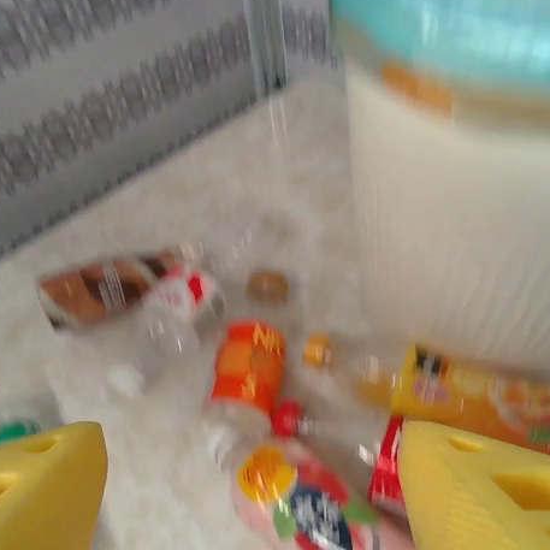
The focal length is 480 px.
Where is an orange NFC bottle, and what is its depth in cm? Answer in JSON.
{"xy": [253, 350], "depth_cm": 38.3}
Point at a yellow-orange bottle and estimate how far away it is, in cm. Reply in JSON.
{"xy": [421, 384], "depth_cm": 34.2}
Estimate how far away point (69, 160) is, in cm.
65.5
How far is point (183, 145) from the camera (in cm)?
77.2
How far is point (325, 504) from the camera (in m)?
0.29
